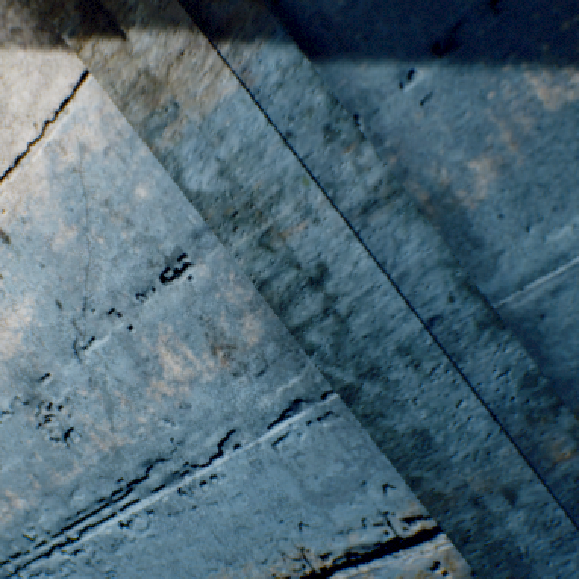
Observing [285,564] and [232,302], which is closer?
[232,302]

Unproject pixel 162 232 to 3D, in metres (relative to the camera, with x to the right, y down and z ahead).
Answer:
(-0.22, -0.10, 0.82)

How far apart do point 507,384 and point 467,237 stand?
22 cm

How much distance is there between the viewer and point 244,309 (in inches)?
32.7

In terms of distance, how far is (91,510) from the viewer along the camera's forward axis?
1001 mm

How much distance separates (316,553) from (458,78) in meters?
0.84

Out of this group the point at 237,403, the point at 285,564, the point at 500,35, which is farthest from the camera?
the point at 285,564

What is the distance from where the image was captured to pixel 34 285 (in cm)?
89

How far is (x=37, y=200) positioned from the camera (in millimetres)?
843

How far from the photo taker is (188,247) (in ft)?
2.69

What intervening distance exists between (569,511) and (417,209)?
508mm

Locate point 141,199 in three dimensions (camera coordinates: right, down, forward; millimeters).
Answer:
(-257, -154, 811)

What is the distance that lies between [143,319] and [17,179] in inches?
13.7

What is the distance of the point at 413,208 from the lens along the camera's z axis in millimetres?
716

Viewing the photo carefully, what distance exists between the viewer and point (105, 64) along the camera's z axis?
73 cm

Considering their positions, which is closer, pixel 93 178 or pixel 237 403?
pixel 93 178

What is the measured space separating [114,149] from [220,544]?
2.61 ft

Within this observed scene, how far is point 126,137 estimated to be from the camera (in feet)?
2.59

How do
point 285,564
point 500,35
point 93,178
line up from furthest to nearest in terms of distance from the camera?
point 285,564, point 93,178, point 500,35

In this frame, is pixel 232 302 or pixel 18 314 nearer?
pixel 232 302

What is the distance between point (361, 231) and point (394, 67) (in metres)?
0.22

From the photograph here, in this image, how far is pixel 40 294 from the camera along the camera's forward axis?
890 millimetres

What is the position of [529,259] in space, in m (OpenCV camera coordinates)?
(0.33, -0.04, 0.75)
